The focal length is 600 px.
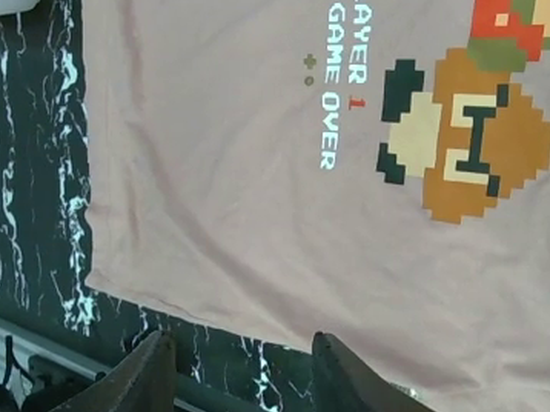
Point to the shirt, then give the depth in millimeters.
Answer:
(245,162), 499 millimeters

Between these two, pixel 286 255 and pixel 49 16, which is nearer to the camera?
pixel 286 255

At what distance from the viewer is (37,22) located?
0.653 metres

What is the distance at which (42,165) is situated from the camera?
26.79 inches

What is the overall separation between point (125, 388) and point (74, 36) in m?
0.584

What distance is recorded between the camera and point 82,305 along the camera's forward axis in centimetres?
66.5

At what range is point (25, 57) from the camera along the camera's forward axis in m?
0.675

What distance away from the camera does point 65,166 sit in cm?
65.4

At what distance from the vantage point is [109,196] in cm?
60.7

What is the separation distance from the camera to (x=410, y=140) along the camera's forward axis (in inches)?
16.22

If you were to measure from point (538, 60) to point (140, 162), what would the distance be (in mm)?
353

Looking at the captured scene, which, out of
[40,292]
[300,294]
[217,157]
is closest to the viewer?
[300,294]

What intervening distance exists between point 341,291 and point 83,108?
0.342 m

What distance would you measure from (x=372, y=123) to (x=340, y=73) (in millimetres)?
44

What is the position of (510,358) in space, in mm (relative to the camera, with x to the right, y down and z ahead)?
(151, 98, 383)

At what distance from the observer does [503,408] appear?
1.266ft

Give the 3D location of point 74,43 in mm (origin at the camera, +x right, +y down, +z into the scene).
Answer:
(-205, -164, 620)

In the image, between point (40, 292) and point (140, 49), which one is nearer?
point (140, 49)
